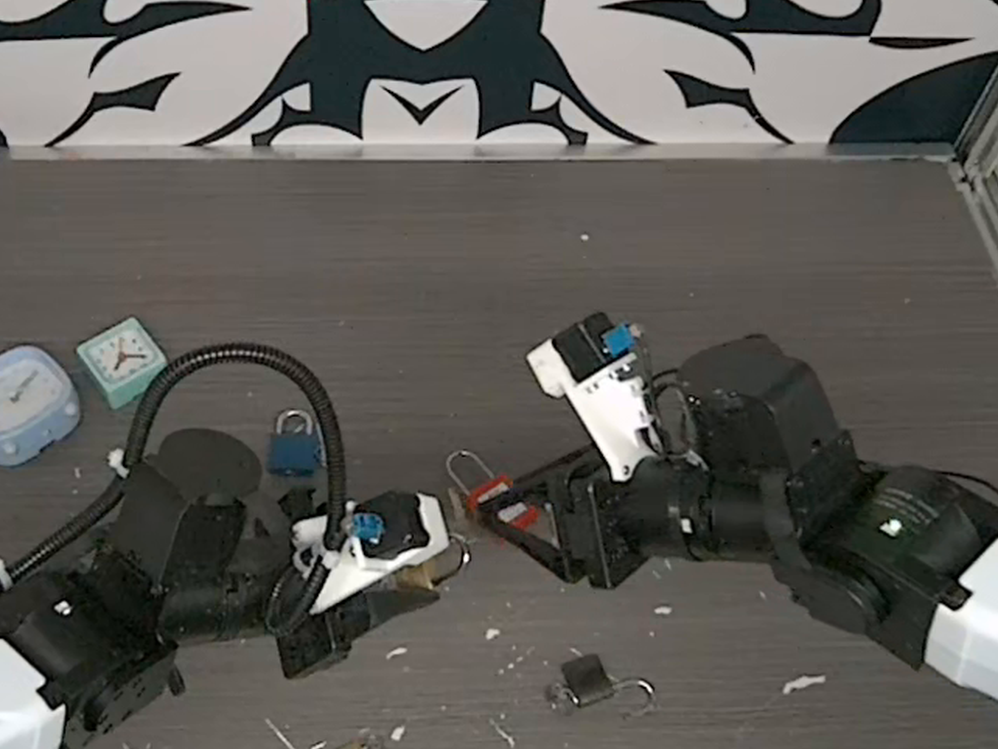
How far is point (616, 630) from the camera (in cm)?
91.8
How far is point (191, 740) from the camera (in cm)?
85.9
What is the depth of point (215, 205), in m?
1.25
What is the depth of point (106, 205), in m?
1.24
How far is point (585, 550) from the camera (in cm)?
65.8
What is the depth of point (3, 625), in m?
0.58
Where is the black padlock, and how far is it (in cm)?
(586, 679), 88.5 cm
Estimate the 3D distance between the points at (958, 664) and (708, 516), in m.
0.14
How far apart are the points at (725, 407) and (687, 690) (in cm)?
38.8
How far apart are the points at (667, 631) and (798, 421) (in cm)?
39.9
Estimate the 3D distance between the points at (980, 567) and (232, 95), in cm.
87.8
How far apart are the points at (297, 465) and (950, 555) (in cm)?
57.1
